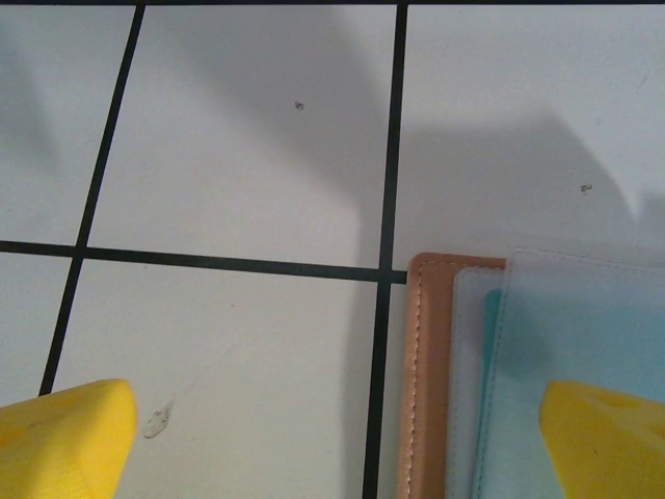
Query: From the camera, how far is the spot at column 212, row 107? Tell me briefly.
Result: Roughly 14.3 cm from the viewpoint.
Query: From the camera, how far is the white gridded desk seen at column 229, row 156? Tell me briefly.
Result: Close to 13.7 cm.
Query: Which is further into the scene, the spot at column 544, row 462 or the spot at column 151, row 135? Tell me briefly.
Result: The spot at column 151, row 135, by depth.
Query: Report the point-to-point distance between the spot at column 129, row 353 and the white gridded desk seen at column 229, row 156. Answer in a sentence.
Result: It comes to 7.0 cm.
